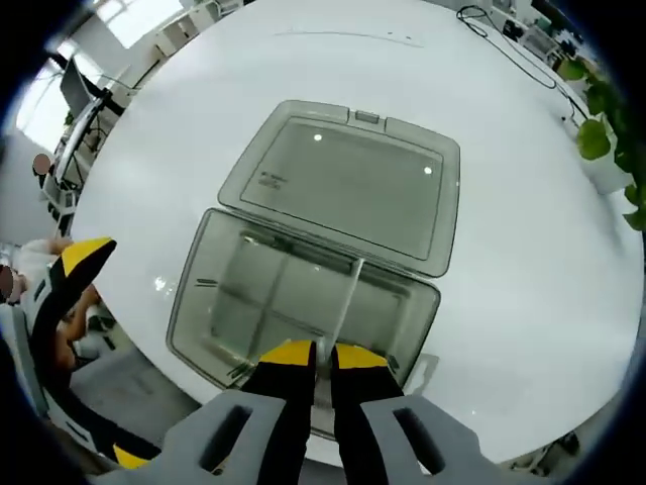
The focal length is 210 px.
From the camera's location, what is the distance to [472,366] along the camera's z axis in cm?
13.0

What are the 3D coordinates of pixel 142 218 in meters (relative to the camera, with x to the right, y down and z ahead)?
(-0.237, -0.037, 0.204)

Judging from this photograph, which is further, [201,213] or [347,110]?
[201,213]

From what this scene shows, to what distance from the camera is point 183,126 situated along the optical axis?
0.226 m

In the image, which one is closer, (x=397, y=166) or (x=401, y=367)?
(x=401, y=367)

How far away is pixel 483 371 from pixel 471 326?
2.00 inches

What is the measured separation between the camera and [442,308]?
14.5cm

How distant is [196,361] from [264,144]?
0.180 meters

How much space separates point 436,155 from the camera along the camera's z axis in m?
0.142

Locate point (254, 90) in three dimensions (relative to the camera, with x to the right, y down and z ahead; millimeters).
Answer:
(-92, -208, 217)

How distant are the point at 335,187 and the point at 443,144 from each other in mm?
98

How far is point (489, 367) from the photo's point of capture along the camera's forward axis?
12.7cm

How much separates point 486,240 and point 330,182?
14.4cm

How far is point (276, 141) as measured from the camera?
0.161 m

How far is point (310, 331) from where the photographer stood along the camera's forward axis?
15.4 cm

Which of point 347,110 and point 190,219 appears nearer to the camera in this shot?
point 347,110

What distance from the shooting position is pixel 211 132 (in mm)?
211

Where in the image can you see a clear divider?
(348,293)

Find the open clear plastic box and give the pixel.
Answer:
(191, 303)
